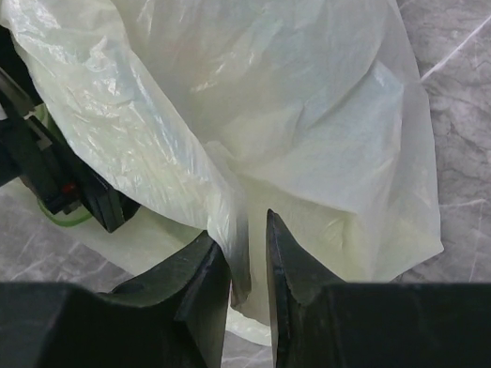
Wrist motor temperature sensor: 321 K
how far ahead along the gripper direction is the plastic bag @ x=283, y=93
(Unit: inches) Tell me briefly.
The plastic bag @ x=283, y=93 is 4.3 in ahead.
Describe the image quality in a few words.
Slightly soft and low resolution
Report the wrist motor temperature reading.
321 K
Estimate the left/right move needed to align the gripper with the plastic bag @ x=283, y=93. (Unit: inches) Tell me briefly.
My estimate is 0.7 in to the right.
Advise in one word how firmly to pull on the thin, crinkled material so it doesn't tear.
Gently
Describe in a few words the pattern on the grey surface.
Marble-like mottling with pale veins
